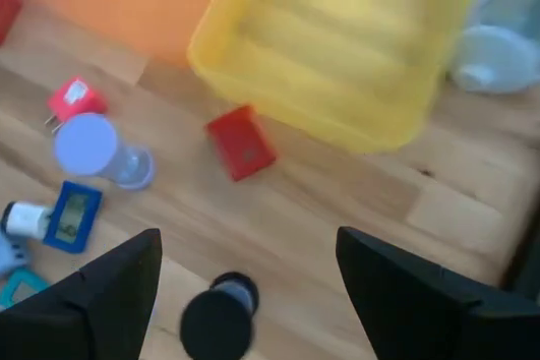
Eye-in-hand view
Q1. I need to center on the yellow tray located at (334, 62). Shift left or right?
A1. Right.

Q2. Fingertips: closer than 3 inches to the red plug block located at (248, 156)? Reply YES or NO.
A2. NO.

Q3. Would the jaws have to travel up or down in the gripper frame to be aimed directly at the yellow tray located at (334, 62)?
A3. Up.

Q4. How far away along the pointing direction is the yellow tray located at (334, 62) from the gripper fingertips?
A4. Approx. 24.4 centimeters.

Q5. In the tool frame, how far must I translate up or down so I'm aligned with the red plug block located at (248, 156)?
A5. Down: 2.2 centimeters.

